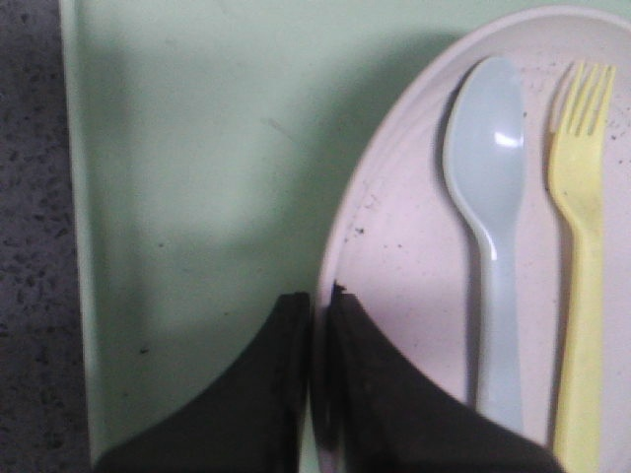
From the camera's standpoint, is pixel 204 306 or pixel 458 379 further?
pixel 458 379

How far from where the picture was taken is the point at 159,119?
0.466 ft

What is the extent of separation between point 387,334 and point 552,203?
0.083m

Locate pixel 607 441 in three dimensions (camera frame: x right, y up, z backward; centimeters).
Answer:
(11.3, -8.9, -18.9)

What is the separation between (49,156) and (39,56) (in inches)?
1.09

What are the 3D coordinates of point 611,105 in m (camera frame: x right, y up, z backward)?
(0.110, 0.041, -0.182)

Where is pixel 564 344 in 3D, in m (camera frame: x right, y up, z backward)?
(0.093, -0.048, -0.182)

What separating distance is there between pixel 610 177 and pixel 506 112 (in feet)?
0.190

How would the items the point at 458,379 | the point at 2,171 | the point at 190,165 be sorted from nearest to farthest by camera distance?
the point at 2,171, the point at 190,165, the point at 458,379

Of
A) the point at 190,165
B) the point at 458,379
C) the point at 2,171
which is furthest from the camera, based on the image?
the point at 458,379

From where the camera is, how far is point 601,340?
187 millimetres

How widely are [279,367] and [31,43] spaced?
111 millimetres

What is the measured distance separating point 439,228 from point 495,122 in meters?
0.040

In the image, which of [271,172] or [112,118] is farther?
[271,172]

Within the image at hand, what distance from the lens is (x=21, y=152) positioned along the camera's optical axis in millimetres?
126

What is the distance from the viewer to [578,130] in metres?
0.178

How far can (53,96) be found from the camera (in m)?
0.132

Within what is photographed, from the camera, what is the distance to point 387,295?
5.95 inches

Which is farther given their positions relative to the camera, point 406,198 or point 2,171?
point 406,198

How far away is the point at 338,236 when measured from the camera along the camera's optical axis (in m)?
0.126

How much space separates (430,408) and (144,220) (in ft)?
0.315

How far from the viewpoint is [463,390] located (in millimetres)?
166

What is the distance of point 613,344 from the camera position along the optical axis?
18.9 cm
